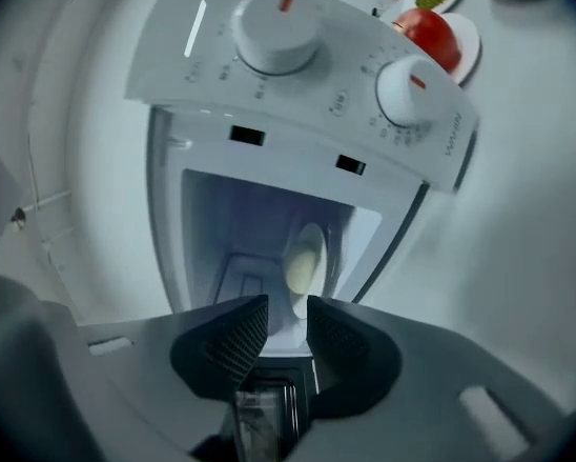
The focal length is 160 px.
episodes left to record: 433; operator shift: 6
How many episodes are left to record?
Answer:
433 episodes
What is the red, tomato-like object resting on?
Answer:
A white plate
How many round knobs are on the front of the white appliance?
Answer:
Two
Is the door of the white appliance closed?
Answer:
No
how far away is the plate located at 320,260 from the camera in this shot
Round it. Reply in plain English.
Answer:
Roughly 21 cm.
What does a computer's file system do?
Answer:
It organizes how files are stored on a drive and found again later.
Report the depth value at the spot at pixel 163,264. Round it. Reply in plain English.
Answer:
Roughly 14 cm from the viewpoint.
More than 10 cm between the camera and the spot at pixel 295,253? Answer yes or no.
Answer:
Yes.
